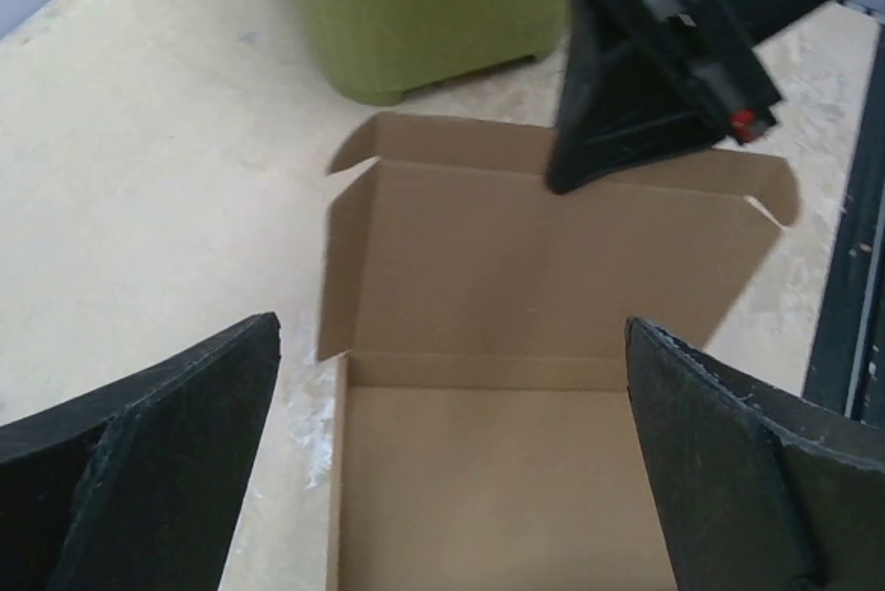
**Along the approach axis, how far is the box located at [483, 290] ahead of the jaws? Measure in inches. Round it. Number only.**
4

